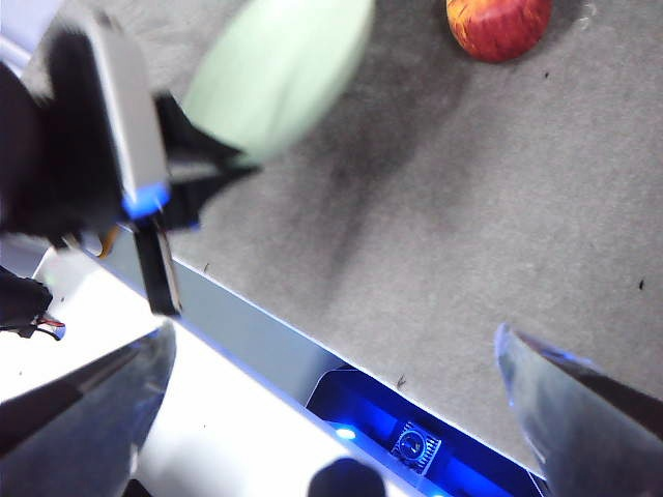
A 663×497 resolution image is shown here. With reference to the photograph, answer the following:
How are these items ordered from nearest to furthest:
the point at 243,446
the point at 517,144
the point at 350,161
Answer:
1. the point at 517,144
2. the point at 243,446
3. the point at 350,161

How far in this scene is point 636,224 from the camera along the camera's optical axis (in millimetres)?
291

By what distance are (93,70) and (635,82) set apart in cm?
32.8

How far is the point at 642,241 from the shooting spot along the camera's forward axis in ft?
0.942

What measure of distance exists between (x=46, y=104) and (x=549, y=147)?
304mm

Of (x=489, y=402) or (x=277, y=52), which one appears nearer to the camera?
(x=489, y=402)

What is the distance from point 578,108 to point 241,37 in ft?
0.863

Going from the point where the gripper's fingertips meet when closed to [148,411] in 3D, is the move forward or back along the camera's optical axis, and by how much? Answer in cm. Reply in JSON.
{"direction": "back", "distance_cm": 2.1}

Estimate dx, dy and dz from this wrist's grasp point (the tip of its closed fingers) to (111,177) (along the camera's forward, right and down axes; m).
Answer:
(0.079, -0.104, -0.057)

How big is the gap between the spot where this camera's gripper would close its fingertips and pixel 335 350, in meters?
0.233

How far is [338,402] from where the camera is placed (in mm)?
1039

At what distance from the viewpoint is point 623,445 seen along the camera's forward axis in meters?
0.085

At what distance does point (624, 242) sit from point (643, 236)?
11 mm

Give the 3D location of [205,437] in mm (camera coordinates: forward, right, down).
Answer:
(386, -110, 157)

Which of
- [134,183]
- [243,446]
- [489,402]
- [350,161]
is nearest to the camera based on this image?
[134,183]

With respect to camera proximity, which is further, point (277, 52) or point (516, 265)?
point (277, 52)

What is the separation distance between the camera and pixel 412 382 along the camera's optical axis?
1.069 ft

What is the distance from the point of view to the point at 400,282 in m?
0.351

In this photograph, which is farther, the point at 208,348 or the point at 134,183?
the point at 208,348

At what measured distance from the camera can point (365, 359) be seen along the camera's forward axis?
347 mm

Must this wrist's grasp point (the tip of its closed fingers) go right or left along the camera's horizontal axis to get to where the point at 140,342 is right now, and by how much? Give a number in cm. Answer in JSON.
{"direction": "left", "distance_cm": 4.8}

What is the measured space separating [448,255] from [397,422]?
2.281 ft

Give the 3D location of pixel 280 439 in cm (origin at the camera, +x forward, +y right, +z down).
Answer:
(35.7, -4.5, 14.7)

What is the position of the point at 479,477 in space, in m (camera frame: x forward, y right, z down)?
(0.843, 0.250, 0.415)

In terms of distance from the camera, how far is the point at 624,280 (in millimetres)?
286

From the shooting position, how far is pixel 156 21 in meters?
0.605

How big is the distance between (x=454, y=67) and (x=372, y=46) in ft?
0.286
